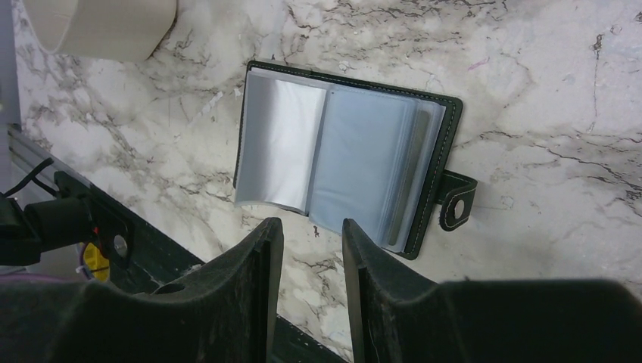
Q: farther from camera: the surface at x=387, y=63 or the surface at x=369, y=336?
A: surface at x=387, y=63
Q: Distance of the surface at x=67, y=277 from the lens in centimetres? Just the number.
A: 51.8
Q: Find the distance between the surface at x=446, y=122 and the surface at x=353, y=156. Use centimetres. Just the number.
A: 5.8
Q: Answer this for the image: the surface at x=179, y=297 closer to the camera than the surface at x=353, y=156?
A: Yes
Q: Judge whether the surface at x=446, y=122 lies more than 40 centimeters away from the camera.
A: No
Q: Tell me the distance from the viewpoint to the surface at x=278, y=342. Use centimetres. Just the number.
A: 29.6
